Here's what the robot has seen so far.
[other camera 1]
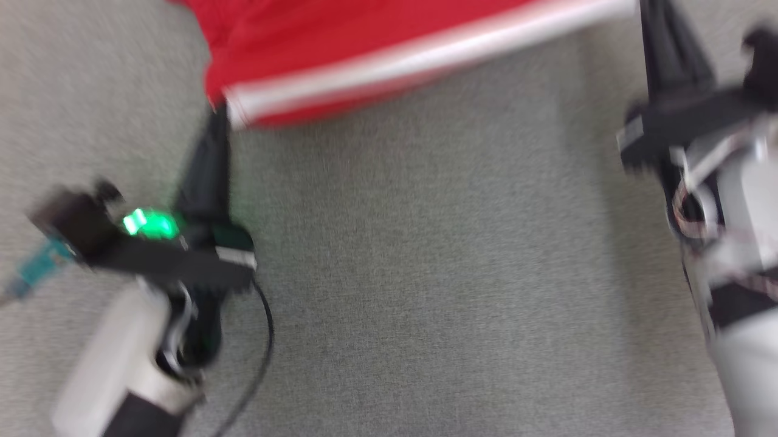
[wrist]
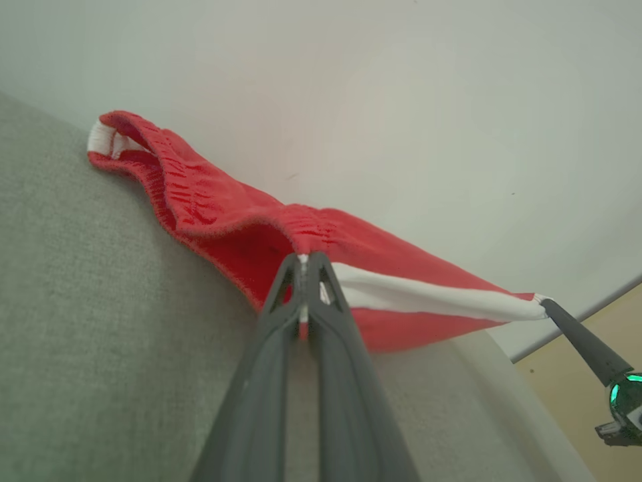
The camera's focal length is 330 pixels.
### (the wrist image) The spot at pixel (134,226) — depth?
Its depth is about 16.5 centimetres.

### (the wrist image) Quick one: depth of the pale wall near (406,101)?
Estimated at 43.7 centimetres.

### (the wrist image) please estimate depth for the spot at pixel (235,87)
Roughly 35.6 centimetres.

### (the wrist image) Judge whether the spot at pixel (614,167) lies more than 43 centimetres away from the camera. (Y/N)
Y

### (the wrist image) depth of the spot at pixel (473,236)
Looks like 66.1 centimetres.

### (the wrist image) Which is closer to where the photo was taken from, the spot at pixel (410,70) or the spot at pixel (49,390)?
the spot at pixel (49,390)

